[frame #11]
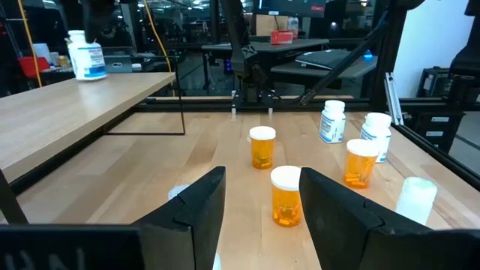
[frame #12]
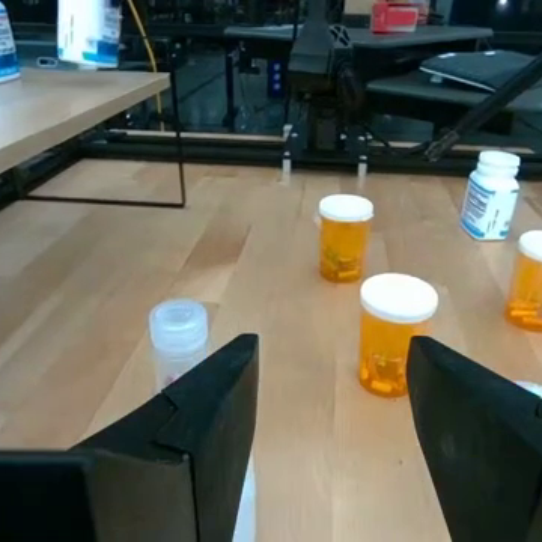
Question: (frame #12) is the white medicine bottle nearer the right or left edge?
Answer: left

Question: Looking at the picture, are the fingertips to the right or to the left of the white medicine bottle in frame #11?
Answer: left

